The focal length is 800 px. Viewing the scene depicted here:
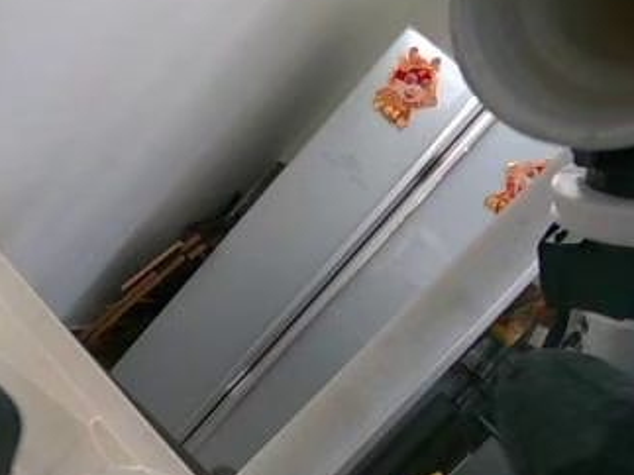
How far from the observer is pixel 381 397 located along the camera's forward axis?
447 mm

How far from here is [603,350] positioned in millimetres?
232

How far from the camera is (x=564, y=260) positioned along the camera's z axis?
236 mm

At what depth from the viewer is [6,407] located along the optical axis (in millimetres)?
93

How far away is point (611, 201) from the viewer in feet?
0.71

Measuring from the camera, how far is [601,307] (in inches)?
9.00

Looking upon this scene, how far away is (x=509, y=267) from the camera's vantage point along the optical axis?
17.34 inches

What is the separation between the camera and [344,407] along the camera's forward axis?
0.45 metres

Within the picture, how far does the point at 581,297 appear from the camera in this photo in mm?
234
